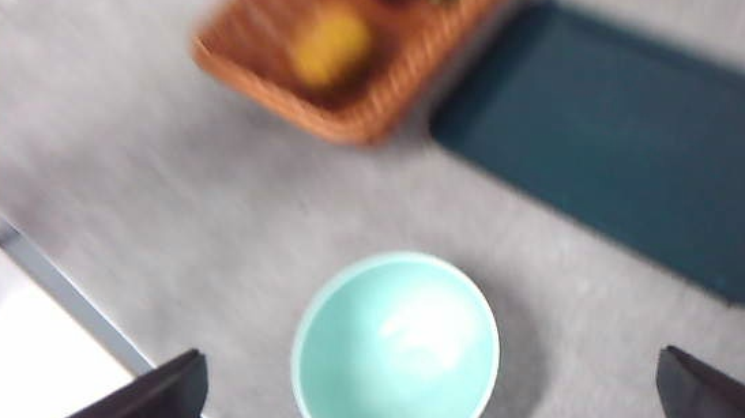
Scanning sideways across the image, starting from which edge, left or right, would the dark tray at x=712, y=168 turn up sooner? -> right
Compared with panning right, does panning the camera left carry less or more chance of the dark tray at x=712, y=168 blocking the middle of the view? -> less
